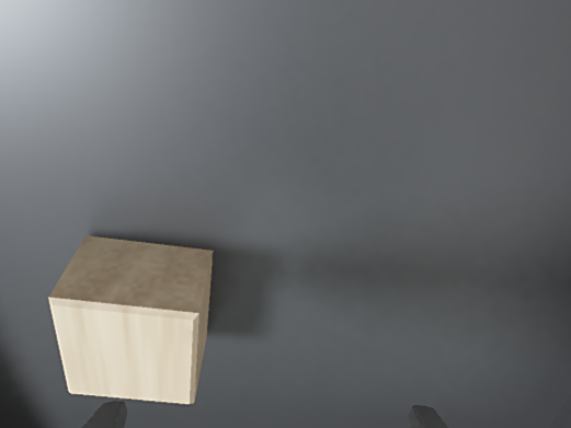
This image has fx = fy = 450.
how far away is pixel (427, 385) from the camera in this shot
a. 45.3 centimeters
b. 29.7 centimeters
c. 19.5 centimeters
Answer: c. 19.5 centimeters
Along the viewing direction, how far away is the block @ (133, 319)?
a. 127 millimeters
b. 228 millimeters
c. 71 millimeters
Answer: a. 127 millimeters
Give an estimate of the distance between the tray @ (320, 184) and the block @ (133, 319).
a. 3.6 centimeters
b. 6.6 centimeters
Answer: b. 6.6 centimeters
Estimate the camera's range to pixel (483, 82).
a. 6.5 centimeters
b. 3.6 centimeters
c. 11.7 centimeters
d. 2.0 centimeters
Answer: c. 11.7 centimeters
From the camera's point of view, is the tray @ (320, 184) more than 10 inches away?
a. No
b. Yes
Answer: a. No
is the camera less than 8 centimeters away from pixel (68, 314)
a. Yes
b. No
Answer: b. No
